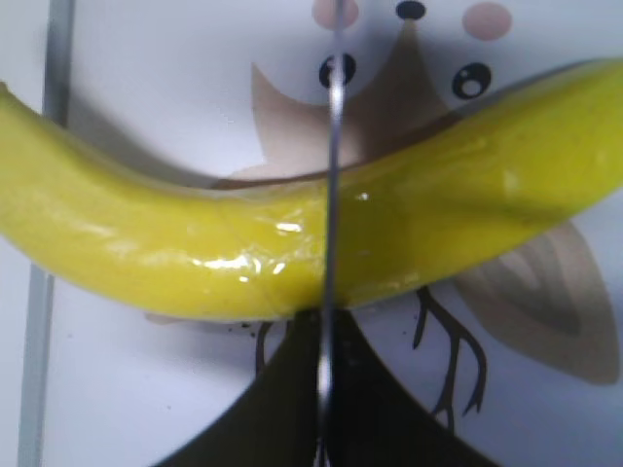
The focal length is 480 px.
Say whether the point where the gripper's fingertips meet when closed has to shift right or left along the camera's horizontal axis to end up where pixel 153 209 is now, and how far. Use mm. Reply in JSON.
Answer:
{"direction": "left", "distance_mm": 41}

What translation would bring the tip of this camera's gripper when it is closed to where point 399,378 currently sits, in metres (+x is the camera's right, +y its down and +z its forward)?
(0.023, 0.015, 0.022)

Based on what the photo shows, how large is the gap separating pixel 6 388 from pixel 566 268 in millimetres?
178

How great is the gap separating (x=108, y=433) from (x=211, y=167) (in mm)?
91

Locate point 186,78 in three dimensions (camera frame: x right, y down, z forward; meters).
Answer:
(-0.038, -0.042, 0.144)

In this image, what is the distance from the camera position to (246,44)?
0.14m

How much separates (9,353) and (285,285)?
0.11 meters

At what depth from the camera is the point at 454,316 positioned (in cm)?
13.9

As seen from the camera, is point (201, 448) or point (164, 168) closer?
point (201, 448)

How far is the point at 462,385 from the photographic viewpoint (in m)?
0.14

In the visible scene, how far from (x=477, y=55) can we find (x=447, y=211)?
0.06m

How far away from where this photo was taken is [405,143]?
0.14m

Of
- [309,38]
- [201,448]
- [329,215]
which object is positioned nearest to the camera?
[201,448]

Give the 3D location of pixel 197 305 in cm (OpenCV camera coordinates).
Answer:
(-2.8, 2.1, 11.5)

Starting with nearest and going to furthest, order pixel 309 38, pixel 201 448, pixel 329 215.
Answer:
pixel 201 448 < pixel 329 215 < pixel 309 38

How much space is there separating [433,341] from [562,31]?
0.308 feet

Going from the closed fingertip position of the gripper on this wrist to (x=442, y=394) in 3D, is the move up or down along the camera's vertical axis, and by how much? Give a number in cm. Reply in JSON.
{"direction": "down", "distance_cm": 1.9}

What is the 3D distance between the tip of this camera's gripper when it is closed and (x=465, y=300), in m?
0.05

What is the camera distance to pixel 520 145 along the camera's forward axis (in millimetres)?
106

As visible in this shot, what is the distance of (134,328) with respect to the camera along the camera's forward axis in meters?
0.15

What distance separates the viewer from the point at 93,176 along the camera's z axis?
11.5 centimetres

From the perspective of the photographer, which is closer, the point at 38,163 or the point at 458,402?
the point at 38,163

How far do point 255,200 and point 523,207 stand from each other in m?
0.06

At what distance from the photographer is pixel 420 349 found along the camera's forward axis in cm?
14.1

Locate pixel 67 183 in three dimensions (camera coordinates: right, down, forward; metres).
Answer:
(-0.058, -0.008, 0.114)

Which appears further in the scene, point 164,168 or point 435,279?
point 164,168

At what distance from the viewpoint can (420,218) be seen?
0.353 feet
